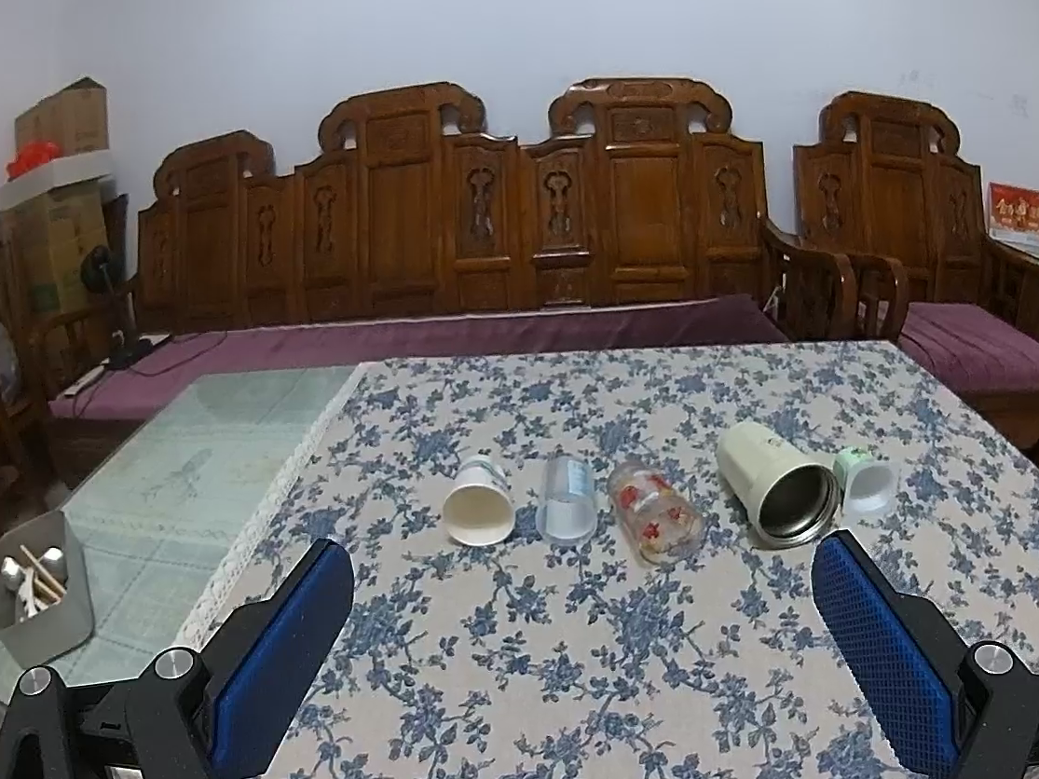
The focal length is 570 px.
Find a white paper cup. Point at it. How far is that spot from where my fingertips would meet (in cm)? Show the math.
Where the fingertips would meet: at (583, 528), depth ≈ 13.1 cm
White paper cup: at (479, 512), depth ≈ 53.6 cm
Forward = object depth − fingertip depth = 53.6 − 13.1 = 40.5 cm
Right of the fingertips ≈ -10.1 cm
Down from the fingertips ≈ 9.4 cm
Total distance = √(forward² + right² + down²) = √(40.5² + (-10.1)² + 9.4²) = 42.8 cm
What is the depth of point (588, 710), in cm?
36.8
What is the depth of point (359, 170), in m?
1.538
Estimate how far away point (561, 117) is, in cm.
150.6
